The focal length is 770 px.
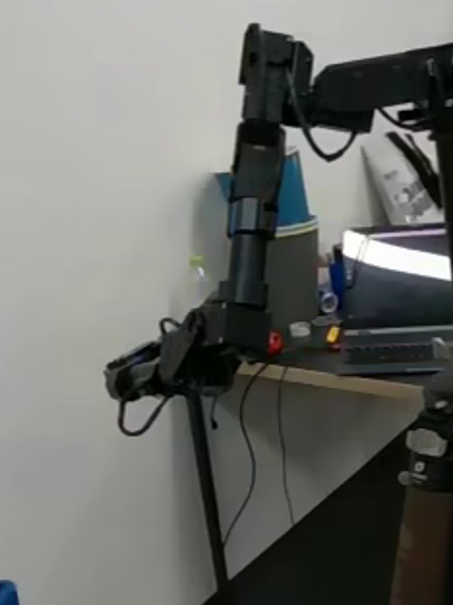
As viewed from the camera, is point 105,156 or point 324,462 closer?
point 105,156

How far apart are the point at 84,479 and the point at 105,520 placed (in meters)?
0.117

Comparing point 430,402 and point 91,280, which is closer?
point 430,402

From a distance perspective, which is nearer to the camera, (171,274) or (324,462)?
(171,274)

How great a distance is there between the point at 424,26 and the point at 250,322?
224.2 cm

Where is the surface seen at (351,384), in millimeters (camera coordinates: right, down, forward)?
(239, 158, 1435)

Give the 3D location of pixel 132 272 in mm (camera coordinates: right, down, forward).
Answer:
(-191, -58, 1625)

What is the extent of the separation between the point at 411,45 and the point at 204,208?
1136 mm

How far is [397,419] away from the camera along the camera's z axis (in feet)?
8.412

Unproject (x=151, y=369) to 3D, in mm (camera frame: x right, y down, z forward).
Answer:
(-68, 63, 716)

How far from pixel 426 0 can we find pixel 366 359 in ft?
5.134

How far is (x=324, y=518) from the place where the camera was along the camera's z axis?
2209 millimetres

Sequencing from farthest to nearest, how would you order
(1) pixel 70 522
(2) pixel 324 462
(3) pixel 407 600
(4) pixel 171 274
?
(2) pixel 324 462 → (4) pixel 171 274 → (1) pixel 70 522 → (3) pixel 407 600

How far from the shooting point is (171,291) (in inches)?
67.40

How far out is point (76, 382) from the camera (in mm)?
1527

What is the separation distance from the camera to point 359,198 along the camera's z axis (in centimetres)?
234.3

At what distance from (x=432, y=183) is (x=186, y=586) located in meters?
1.406

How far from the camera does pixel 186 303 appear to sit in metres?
1.753

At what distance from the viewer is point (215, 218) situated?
1808 millimetres

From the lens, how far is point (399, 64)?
23.14 inches

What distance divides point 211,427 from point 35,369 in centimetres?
52.3

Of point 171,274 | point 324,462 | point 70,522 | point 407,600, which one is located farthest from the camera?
point 324,462

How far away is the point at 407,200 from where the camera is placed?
7.653 feet
